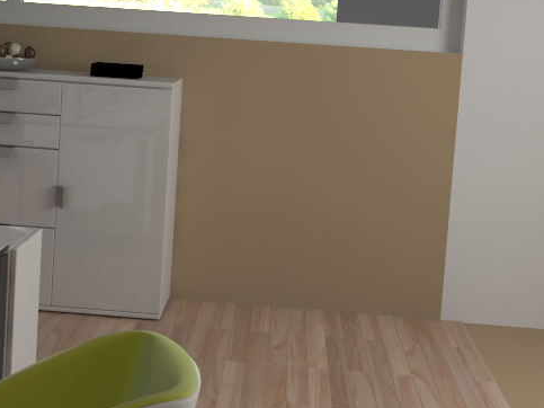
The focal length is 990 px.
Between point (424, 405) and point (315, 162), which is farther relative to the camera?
point (315, 162)

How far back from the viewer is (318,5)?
480cm

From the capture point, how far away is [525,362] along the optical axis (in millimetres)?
4463

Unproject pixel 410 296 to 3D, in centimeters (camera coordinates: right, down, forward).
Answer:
(68, 45, 495)

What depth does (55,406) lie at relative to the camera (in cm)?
193

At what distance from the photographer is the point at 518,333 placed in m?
4.87

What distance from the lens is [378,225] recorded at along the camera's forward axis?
192 inches

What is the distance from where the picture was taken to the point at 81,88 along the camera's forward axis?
4415 millimetres

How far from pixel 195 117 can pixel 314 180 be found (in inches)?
25.9

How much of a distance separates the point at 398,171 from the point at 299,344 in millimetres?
991

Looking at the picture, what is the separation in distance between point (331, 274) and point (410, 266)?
0.39 meters

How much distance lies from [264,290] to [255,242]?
241 millimetres

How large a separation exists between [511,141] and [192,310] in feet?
5.69

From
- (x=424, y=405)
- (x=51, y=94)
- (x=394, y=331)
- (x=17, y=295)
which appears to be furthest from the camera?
(x=394, y=331)

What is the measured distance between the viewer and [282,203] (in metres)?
4.88

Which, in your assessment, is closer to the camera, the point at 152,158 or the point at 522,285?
the point at 152,158

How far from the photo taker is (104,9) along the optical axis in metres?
4.80

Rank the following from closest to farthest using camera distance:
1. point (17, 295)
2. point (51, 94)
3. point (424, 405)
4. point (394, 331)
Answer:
point (17, 295) < point (424, 405) < point (51, 94) < point (394, 331)

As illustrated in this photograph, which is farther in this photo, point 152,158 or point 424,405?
point 152,158

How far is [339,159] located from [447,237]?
25.5 inches

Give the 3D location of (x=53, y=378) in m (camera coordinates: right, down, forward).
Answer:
(-0.42, 0.33, 1.91)

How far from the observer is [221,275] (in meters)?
4.95

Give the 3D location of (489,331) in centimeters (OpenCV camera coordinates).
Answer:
(103, 60, 485)
